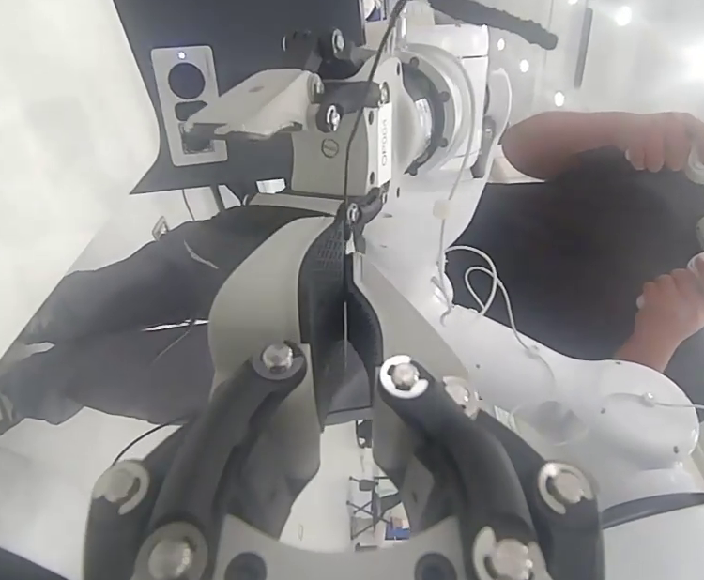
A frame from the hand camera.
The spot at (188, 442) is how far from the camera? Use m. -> 0.079 m, roughly.
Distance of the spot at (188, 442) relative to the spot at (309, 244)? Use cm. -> Around 5.6 cm.
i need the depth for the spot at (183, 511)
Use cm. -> Roughly 6.7 cm from the viewpoint.
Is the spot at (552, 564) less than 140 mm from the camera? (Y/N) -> Y
